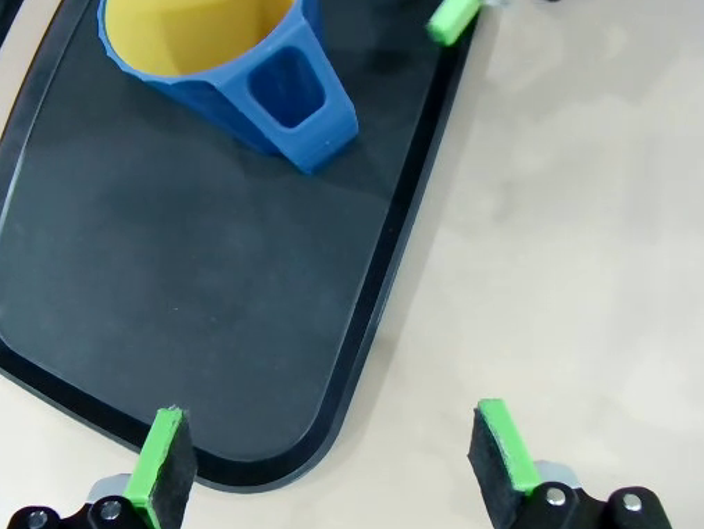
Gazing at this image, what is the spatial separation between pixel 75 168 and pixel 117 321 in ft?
0.325

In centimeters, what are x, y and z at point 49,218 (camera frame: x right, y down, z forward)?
(-18.8, -3.0, 27.3)

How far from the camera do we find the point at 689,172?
0.793 ft

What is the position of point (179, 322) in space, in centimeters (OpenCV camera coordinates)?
(-9.3, 3.1, 26.0)

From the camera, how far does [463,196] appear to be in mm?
254

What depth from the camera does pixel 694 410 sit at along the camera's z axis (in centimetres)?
23.4

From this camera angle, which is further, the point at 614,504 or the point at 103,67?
the point at 103,67

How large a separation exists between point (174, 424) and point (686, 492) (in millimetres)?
286

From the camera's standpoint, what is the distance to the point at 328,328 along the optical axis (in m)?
0.252

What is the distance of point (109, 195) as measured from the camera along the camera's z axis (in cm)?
26.9

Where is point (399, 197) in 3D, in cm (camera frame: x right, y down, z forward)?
(2.4, -3.4, 25.1)

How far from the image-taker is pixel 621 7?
0.250 metres

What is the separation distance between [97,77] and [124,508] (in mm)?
277

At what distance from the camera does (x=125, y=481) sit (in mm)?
101

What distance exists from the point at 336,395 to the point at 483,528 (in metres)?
0.112

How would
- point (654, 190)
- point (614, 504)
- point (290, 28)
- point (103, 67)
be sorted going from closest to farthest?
point (614, 504) → point (290, 28) → point (654, 190) → point (103, 67)

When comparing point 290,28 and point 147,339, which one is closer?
point 290,28

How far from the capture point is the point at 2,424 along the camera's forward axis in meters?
0.272

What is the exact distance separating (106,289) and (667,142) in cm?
33.4

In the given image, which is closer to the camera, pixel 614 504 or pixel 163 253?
pixel 614 504

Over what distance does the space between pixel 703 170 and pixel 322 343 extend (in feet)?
0.792

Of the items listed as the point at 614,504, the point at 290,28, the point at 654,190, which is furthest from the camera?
the point at 654,190

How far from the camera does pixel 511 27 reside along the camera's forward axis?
0.840ft
